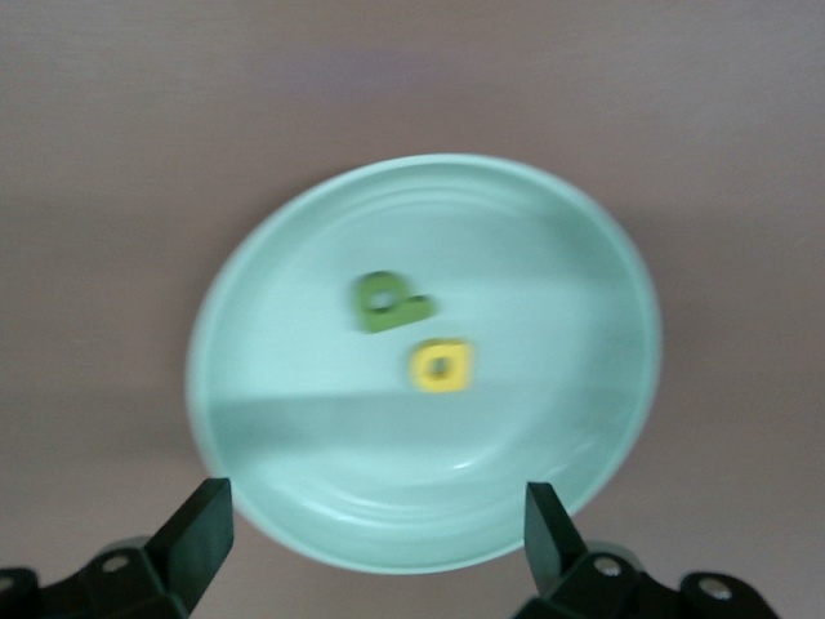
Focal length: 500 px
[request] Which way is the green plate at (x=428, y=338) from the hand, and how far along each of the hand's axes?
[reply] right by 0.7 in; up by 1.6 in; forward by 2.6 in
